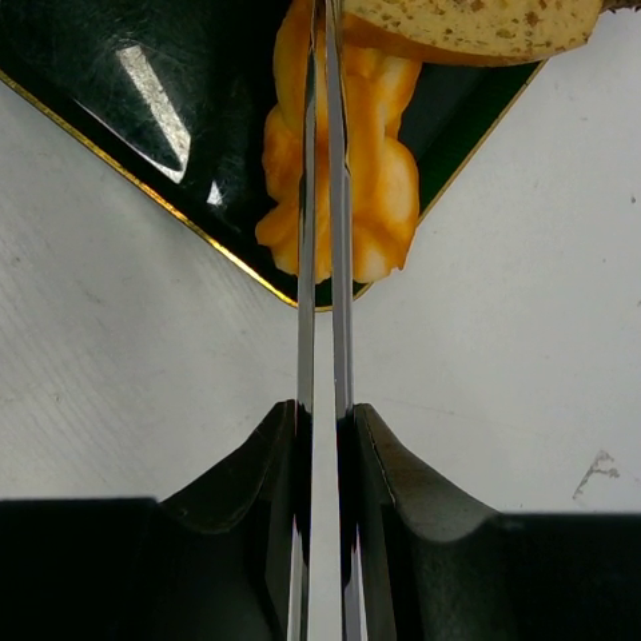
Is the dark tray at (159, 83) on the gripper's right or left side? Going by the photo, left.
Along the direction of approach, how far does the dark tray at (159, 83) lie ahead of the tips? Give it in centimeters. Looks like 11 cm.
